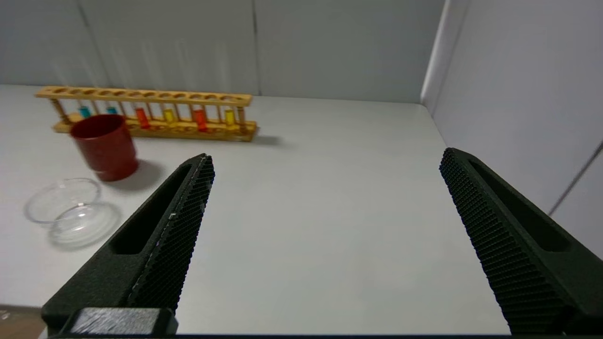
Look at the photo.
### Could you estimate how far point <90, 141> is from the camera? Roughly is fine.
452 millimeters

### How distant is point <260, 148> from point <425, 122>? Roughly is fine.
376 millimeters

### Camera-wise, point <241, 238> or point <260, 148>, which is closer?
Point <241, 238>

### What is the true 3D distance from point <523, 139> to point <409, 281>? Roughly is fine.
225 millimeters

### Camera-to-point <233, 21> range? Roughly is fine.
675 millimeters

